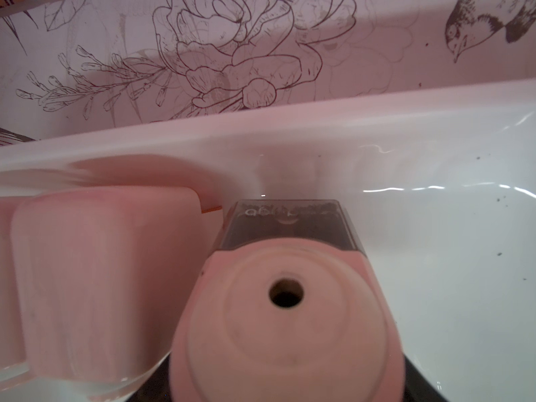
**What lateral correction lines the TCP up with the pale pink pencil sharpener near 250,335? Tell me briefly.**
Should be 0.9 cm to the left.

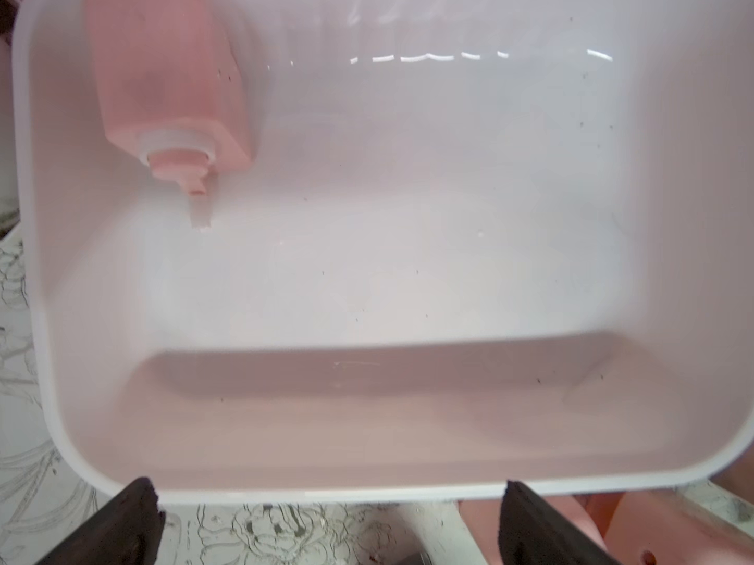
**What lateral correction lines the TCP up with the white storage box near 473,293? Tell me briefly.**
Should be 9.3 cm to the right.

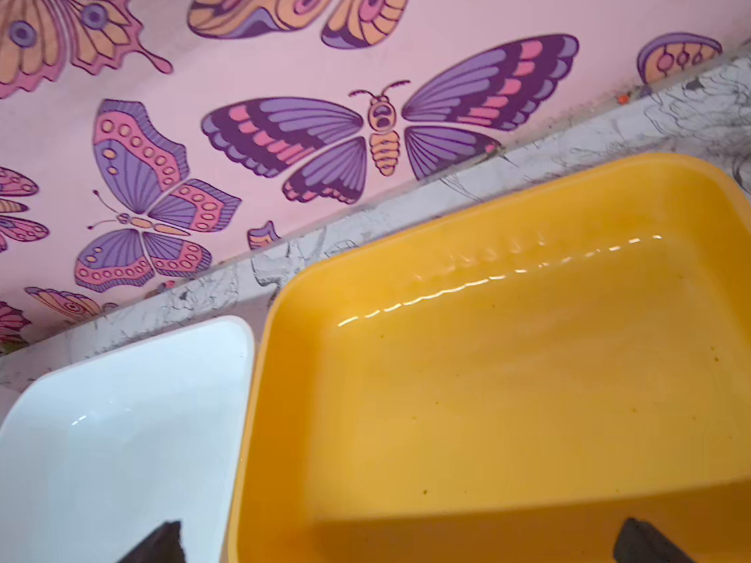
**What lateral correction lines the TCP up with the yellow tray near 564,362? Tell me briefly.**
Should be 11.9 cm to the right.

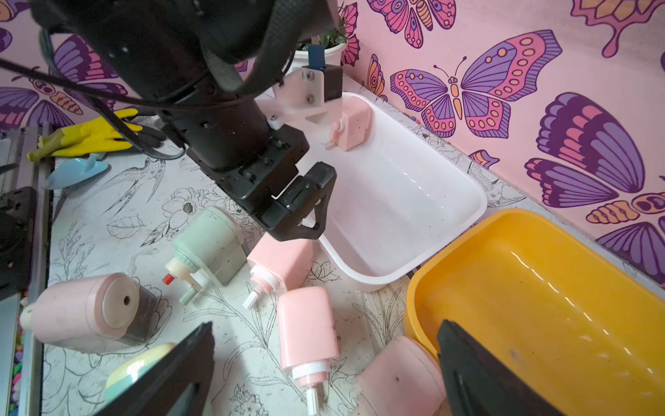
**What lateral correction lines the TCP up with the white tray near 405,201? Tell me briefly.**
Should be 13.6 cm to the right.

